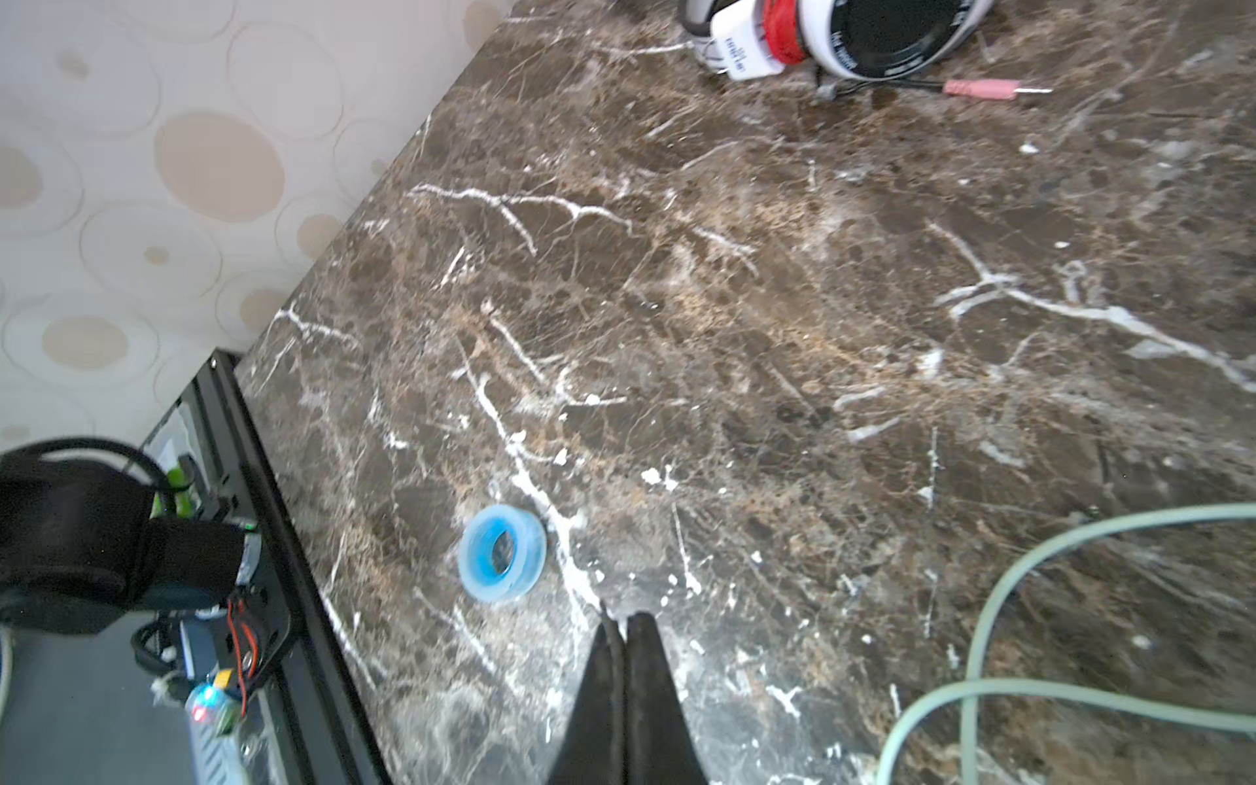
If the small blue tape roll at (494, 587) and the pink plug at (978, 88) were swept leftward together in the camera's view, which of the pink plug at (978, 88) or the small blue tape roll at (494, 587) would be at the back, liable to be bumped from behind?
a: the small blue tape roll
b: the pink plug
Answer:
b
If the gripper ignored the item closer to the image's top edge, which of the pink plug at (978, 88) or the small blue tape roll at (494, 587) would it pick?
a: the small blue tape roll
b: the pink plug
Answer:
a
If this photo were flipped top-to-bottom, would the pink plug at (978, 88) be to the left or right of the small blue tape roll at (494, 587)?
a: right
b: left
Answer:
a
